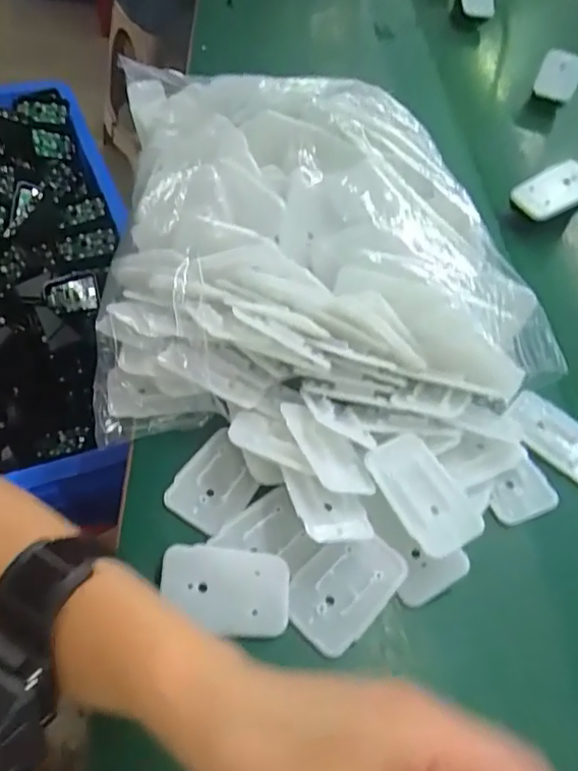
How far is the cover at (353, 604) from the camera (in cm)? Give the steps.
Edges: (388, 545), (300, 632)
Physical span ≈ 6.8 cm
Span in pixels = √((388 - 300)² + (632 - 545)²) = 124 px
Focal length ≈ 590 px
Depth = focal length × physical span / span in pixels = 590 × 6.8 / 124 = 32.4 cm
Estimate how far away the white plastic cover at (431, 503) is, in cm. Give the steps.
Edges: (389, 440), (460, 548)
Physical span ≈ 7.4 cm
Span in pixels = √((460 - 389)² + (548 - 440)²) = 129 px
Depth = focal length × physical span / span in pixels = 590 × 7.4 / 129 = 33.8 cm
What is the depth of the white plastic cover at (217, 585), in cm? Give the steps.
Edges: (159, 590), (288, 590)
Physical span ≈ 7.0 cm
Span in pixels = 288 - 159 = 129 px
Depth = focal length × physical span / span in pixels = 590 × 7.0 / 129 = 32.0 cm
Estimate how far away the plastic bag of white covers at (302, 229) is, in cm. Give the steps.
Edges: (96, 368), (566, 368)
Physical span ≈ 34.1 cm
Span in pixels = 566 - 96 = 470 px
Depth = focal length × physical span / span in pixels = 590 × 34.1 / 470 = 42.8 cm
